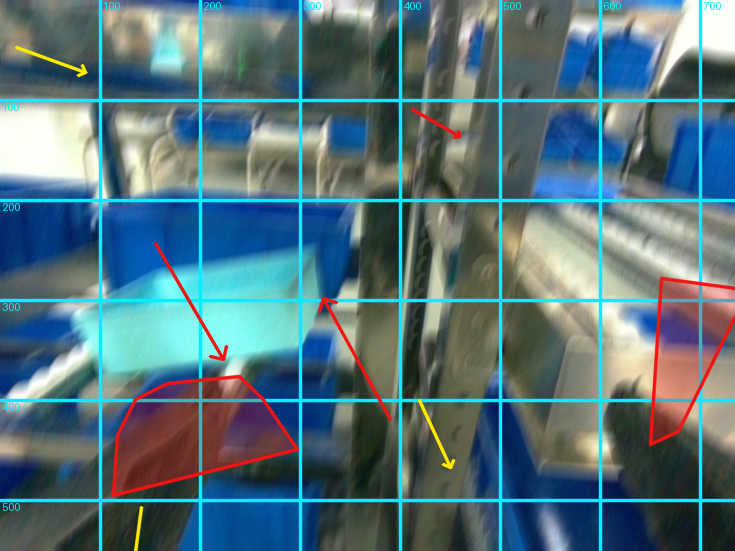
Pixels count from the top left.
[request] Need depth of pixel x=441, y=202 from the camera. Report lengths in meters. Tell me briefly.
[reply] Around 0.871 metres.
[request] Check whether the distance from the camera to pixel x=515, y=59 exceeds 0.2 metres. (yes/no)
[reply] yes
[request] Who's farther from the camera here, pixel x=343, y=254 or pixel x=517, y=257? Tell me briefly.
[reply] That's pixel x=343, y=254.
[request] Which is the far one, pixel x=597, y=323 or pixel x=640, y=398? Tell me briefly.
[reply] That would be pixel x=597, y=323.
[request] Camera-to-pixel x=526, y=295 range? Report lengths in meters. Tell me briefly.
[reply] It's 0.379 metres away.
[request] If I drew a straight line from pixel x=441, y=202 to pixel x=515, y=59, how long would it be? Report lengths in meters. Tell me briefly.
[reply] The distance is about 0.551 metres.
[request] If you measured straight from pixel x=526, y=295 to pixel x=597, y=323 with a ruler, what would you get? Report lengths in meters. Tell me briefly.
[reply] It's about 0.079 metres.
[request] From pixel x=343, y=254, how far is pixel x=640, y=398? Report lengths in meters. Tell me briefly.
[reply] Just about 0.832 metres.
